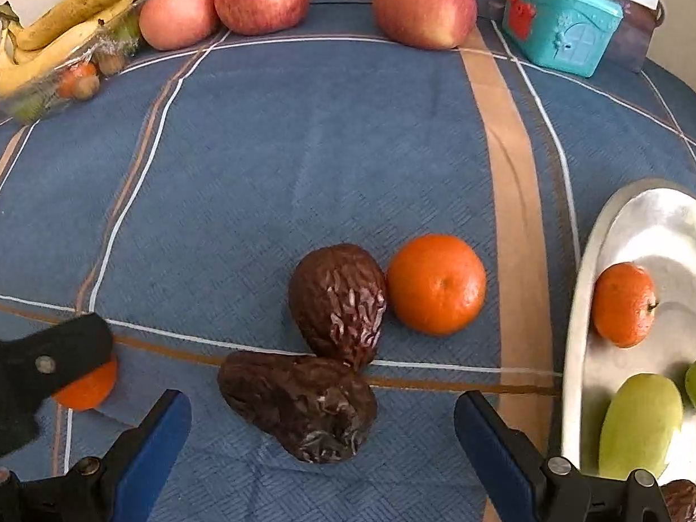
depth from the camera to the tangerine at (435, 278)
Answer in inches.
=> 4.2
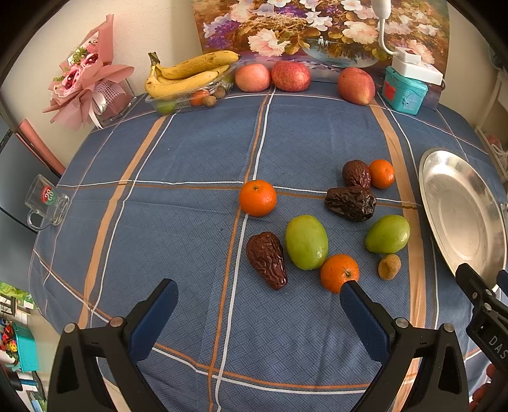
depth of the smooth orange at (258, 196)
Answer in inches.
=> 7.5
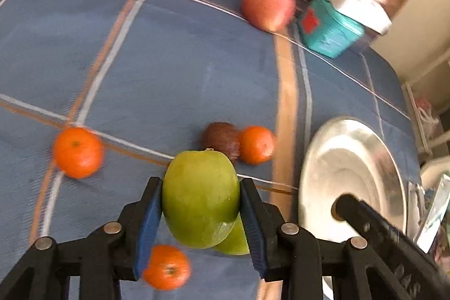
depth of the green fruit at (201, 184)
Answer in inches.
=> 3.9
